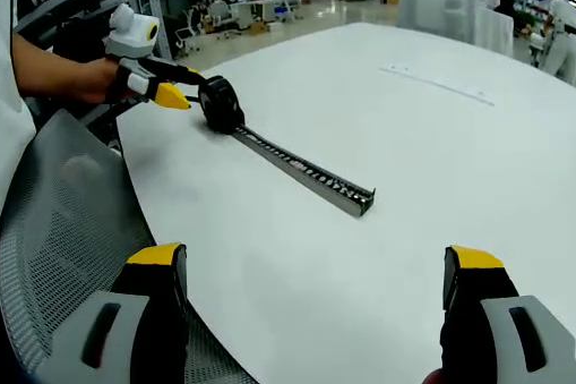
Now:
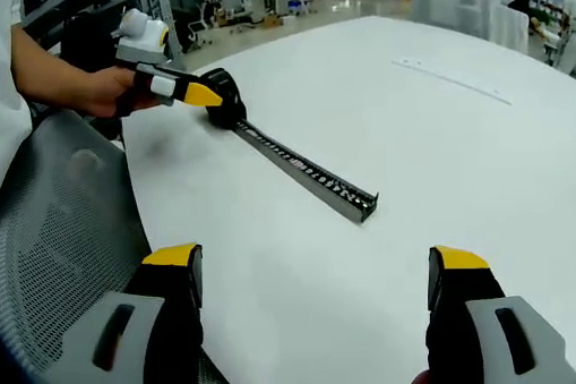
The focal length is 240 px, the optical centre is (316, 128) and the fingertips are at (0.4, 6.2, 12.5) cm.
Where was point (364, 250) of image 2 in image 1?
[363, 245]
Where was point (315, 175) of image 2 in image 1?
[315, 174]
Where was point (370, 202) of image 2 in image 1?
[368, 197]
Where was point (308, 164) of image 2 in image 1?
[308, 165]
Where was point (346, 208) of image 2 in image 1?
[346, 204]
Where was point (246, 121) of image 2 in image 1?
[244, 127]
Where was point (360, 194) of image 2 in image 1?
[358, 190]
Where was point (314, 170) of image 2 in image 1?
[313, 170]
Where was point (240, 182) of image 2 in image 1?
[243, 184]
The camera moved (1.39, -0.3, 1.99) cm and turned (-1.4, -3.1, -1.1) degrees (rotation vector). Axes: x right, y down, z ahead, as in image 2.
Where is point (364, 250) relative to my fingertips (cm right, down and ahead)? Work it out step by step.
Same point in image 1: (363, 245)
Lens distortion: too large to triangulate
Depth: about 18.4 cm
Right of the camera: about 4.1 cm
Down from the camera: about 10.5 cm
From the fingertips = (right, down, depth) - fingertips = (4.1, 10.5, 18.4) - (0.4, 6.2, 12.5) = (3.7, 4.3, 5.9) cm
Between the fingers? no
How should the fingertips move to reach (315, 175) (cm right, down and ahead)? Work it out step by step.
Same point in image 1: (315, 174)
Lens distortion: small
Corrected for the turn = (315, 174) rotated by (1.4, 3.1, 1.1) degrees = (327, 168)
Parallax in x = 327 - 315 = 12 px
Pixels from centre = 327 - 316 = 11 px
Depth = (focal length * move right - pixels from centre * move ahead) / parallax = (240 * 1.39 - 11 * 1.99) / 12 = (333.6 - 21.89) / 12 = 311.71 / 12 = 26.0 cm
Right of the camera = (x - centre x) * depth / focal length = (315 - 316) * 26.0 / 240 = -0.1 cm
Down from the camera = (y - centre y) * depth / focal length = (175 - 128) * 26.0 / 240 = 5.1 cm
From the fingertips = (right, down, depth) - fingertips = (-0.1, 5.1, 26.0) - (0.4, 6.2, 12.5) = (-0.5, -1.1, 13.5) cm
Between the fingers? no
